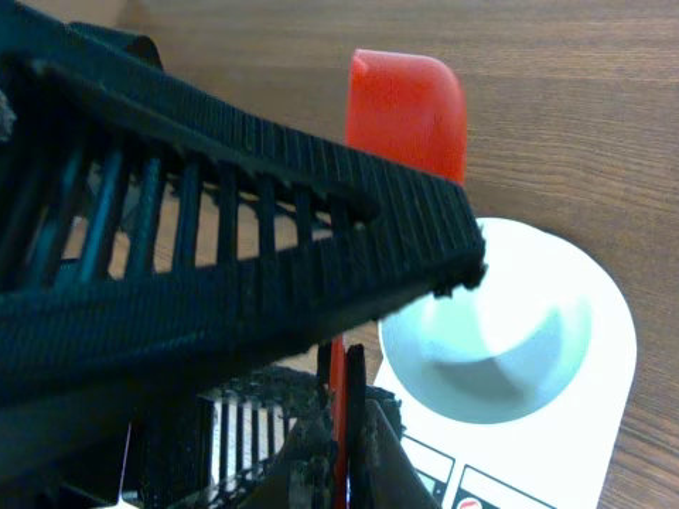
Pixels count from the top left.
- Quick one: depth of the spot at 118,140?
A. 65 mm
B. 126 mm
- A.
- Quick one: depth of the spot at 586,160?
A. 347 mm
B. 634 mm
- A.
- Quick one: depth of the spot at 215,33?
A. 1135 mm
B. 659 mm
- B.
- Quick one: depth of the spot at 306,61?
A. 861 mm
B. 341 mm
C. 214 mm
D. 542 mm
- D.
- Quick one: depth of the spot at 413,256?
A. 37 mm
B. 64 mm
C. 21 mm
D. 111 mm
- B.
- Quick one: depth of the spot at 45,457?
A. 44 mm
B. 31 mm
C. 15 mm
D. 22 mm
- A.
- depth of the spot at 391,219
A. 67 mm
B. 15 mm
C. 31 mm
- A.
